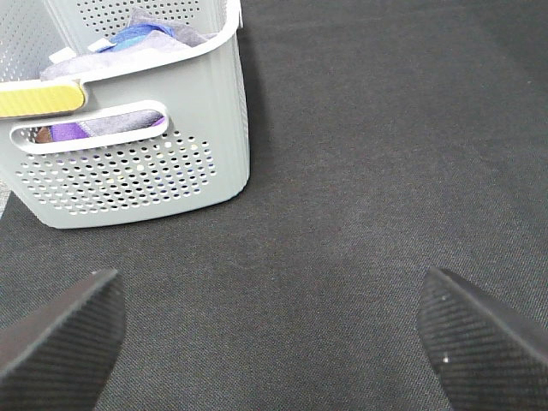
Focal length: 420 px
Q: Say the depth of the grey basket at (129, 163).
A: about 35.5 cm
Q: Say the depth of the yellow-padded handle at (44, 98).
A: about 28.6 cm
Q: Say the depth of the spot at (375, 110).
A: about 51.1 cm
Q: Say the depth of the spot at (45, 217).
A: about 40.9 cm
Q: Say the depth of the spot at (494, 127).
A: about 47.8 cm
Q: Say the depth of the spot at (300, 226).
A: about 41.3 cm
